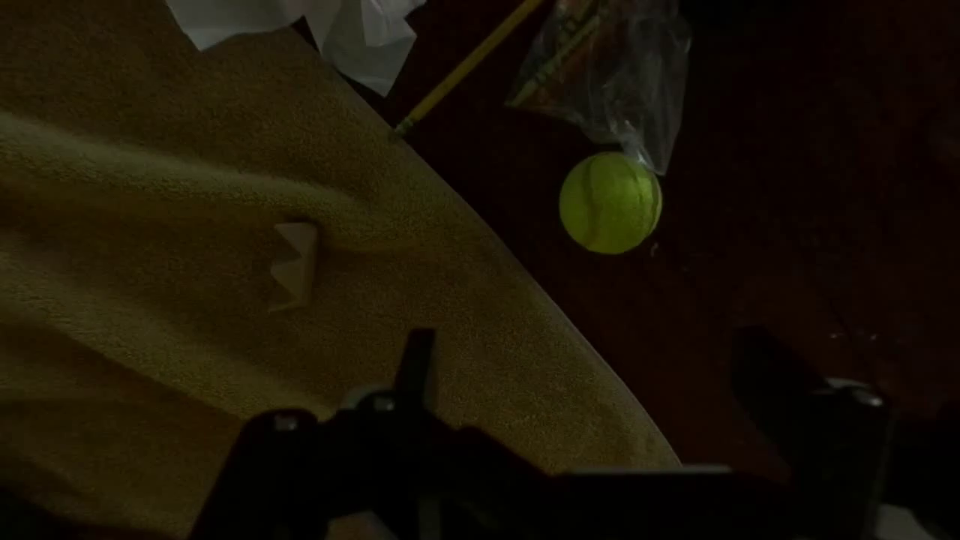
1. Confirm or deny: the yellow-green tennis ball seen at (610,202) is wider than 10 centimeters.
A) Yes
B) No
B) No
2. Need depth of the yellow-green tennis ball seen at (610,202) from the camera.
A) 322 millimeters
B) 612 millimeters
A) 322 millimeters
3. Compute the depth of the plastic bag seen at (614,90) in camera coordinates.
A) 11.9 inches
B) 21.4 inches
A) 11.9 inches
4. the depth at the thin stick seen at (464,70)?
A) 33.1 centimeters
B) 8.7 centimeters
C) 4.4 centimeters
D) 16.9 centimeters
A) 33.1 centimeters
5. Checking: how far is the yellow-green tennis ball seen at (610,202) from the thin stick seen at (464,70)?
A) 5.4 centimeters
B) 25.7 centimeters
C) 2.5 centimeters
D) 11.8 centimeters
D) 11.8 centimeters
